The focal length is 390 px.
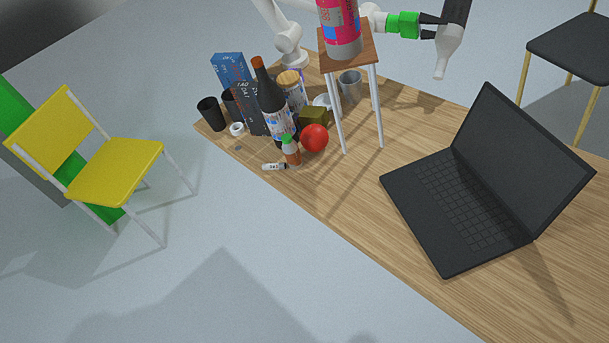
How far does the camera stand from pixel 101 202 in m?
1.950

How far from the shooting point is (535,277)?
2.595ft

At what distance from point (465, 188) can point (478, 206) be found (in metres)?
0.057

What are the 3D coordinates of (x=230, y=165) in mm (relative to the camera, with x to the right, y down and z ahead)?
(-485, -43, 2576)

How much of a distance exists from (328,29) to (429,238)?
1.697ft

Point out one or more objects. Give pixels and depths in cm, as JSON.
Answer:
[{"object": "battery", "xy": [274, 166], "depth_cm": 113.8}, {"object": "laptop", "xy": [486, 186], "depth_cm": 93.6}, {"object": "cup", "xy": [212, 113], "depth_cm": 126.4}, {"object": "box", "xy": [250, 107], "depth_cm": 117.1}]

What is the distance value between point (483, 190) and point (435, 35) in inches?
20.90

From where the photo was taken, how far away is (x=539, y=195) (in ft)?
2.652

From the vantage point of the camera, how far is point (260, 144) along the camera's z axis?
4.069ft

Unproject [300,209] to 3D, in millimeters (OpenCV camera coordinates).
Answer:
(-21, 216, 2206)

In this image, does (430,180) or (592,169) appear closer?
(592,169)

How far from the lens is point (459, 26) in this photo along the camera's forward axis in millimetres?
1108

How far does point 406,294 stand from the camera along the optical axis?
69.46 inches

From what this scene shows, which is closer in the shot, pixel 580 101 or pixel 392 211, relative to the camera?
pixel 392 211

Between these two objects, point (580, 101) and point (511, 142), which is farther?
point (580, 101)

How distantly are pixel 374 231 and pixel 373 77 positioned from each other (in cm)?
36.6

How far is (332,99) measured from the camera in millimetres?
976

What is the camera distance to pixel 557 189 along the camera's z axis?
0.772 meters
